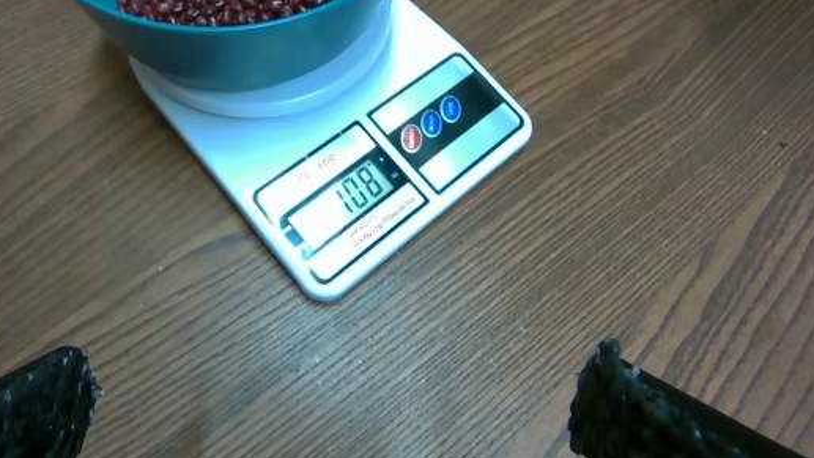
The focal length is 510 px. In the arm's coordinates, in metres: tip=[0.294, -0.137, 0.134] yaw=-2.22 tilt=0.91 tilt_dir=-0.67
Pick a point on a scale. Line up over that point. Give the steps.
Scale: at (344, 153)
Spot straight below the gripper: (332, 417)
Offset right in the picture: about 0.004 m
Offset up in the picture: about 0.119 m
Picture right, in the arm's axes = (cos(yaw), sin(yaw)) = (cos(-2.22), sin(-2.22)) = (-0.605, -0.797)
Picture up, in the arm's axes = (-sin(yaw), cos(yaw)) = (0.797, -0.605)
Move = offset right * picture right + offset up * picture up = 0.004 * (-0.605, -0.797) + 0.119 * (0.797, -0.605) = (0.092, -0.075) m
Target = tip + move = (0.294, -0.137) + (0.092, -0.075) = (0.386, -0.212) m
Length of the move = sqrt(0.092^2 + (-0.075)^2) = 0.119 m
Already lined up (within 0.02 m)? 0.119 >= 0.02, so no
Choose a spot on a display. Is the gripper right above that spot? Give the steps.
Display: at (364, 186)
Spot straight below the gripper: (332, 417)
Offset right in the picture: about 0.013 m
Offset up in the picture: about 0.103 m
Picture right, in the arm's axes = (cos(yaw), sin(yaw)) = (cos(-2.22), sin(-2.22)) = (-0.605, -0.797)
Picture up, in the arm's axes = (-sin(yaw), cos(yaw)) = (0.797, -0.605)
Move = offset right * picture right + offset up * picture up = 0.013 * (-0.605, -0.797) + 0.103 * (0.797, -0.605) = (0.074, -0.073) m
Target = tip + move = (0.294, -0.137) + (0.074, -0.073) = (0.368, -0.210) m
Length of the move = sqrt(0.074^2 + (-0.073)^2) = 0.104 m
Lined up (within 0.02 m)? 0.104 >= 0.02, so no
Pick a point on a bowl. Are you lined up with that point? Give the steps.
Bowl: at (224, 59)
Spot straight below the gripper: (332, 417)
Offset right in the picture: about -0.045 m
Offset up in the picture: about 0.124 m
Picture right, in the arm's axes = (cos(yaw), sin(yaw)) = (cos(-2.22), sin(-2.22)) = (-0.605, -0.797)
Picture up, in the arm's axes = (-sin(yaw), cos(yaw)) = (0.797, -0.605)
Move = offset right * picture right + offset up * picture up = -0.045 * (-0.605, -0.797) + 0.124 * (0.797, -0.605) = (0.126, -0.039) m
Target = tip + move = (0.294, -0.137) + (0.126, -0.039) = (0.420, -0.176) m
Length of the move = sqrt(0.126^2 + (-0.039)^2) = 0.132 m
Lined up (within 0.02 m)? 0.132 >= 0.02, so no
